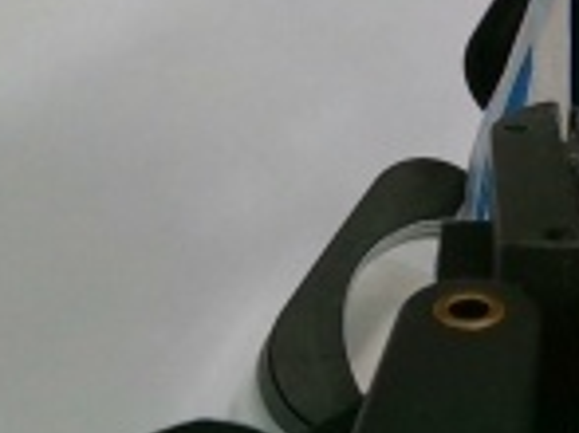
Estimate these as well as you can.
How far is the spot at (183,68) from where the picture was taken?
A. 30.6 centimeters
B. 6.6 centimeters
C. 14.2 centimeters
A. 30.6 centimeters
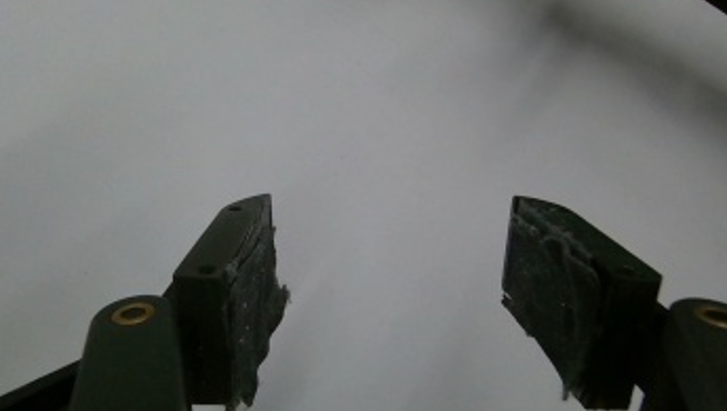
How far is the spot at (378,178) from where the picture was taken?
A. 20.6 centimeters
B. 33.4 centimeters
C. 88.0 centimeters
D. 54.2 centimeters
A. 20.6 centimeters
